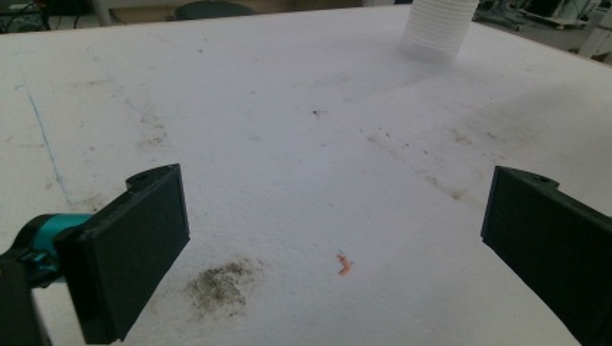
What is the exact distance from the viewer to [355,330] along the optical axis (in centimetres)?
12.2

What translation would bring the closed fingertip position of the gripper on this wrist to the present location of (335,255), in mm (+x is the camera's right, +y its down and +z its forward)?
(4, 32, 35)

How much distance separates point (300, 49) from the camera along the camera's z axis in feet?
1.21

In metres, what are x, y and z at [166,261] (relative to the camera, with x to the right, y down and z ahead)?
(-0.031, 0.020, 0.070)

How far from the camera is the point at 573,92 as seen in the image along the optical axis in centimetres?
37.6

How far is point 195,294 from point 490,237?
10.9 centimetres

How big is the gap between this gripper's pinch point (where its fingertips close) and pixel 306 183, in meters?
0.07

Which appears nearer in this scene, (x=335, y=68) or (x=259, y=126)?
(x=259, y=126)

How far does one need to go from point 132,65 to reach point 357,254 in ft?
0.85

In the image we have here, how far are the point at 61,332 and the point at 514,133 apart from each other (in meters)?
0.33

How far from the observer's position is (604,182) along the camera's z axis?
231 millimetres

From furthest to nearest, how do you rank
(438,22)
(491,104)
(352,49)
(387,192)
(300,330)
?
(352,49) → (438,22) → (491,104) → (387,192) → (300,330)

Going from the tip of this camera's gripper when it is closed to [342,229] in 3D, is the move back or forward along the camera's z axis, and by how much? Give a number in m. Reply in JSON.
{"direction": "forward", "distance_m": 0.049}

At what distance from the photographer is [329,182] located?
0.624 ft

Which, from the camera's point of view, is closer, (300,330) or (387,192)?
(300,330)

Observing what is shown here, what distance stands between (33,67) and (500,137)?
0.39 m

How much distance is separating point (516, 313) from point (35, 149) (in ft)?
0.86

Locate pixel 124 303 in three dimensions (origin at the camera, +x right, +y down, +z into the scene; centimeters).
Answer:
(-3.1, 2.2, 5.3)

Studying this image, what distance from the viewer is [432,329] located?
0.13 metres

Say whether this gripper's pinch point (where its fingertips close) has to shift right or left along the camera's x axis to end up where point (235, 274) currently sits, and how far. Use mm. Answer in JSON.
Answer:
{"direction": "left", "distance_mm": 40}

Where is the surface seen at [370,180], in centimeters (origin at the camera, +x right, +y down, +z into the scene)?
(4.0, 0.5, 19.6)

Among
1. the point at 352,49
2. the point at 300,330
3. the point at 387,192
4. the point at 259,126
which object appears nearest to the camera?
the point at 300,330

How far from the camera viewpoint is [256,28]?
0.41 meters

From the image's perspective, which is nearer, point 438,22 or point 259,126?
point 259,126

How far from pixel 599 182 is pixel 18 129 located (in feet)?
1.30

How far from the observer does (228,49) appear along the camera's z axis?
0.34 metres

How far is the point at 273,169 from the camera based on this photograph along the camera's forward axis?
0.19m
